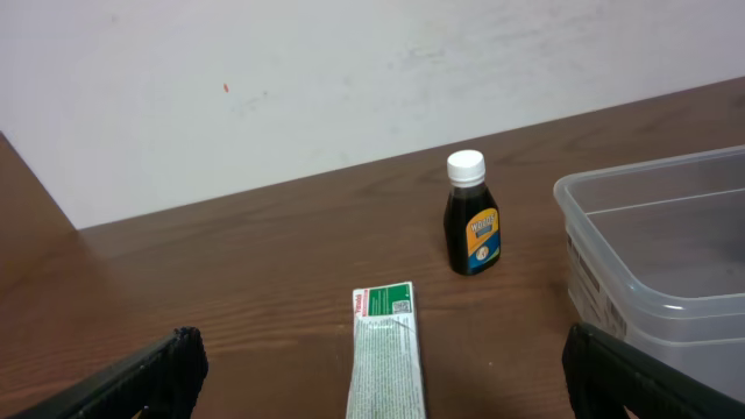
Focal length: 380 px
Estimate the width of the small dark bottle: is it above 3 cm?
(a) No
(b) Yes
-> (b) Yes
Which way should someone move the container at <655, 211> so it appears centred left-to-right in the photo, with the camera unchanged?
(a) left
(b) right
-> (a) left
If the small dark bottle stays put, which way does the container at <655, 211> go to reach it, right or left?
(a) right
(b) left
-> (b) left
